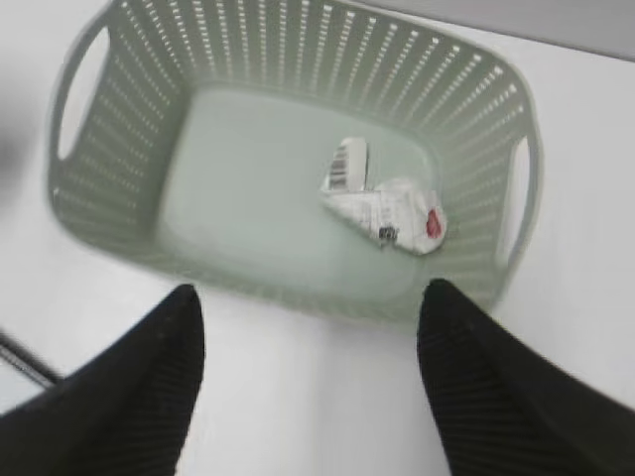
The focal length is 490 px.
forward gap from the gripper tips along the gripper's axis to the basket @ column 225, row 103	206 mm.
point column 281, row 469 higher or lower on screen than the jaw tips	Lower.
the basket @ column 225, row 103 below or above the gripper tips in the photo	Above.
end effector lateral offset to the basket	Left 51 mm.
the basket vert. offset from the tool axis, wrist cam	Up 14 mm.
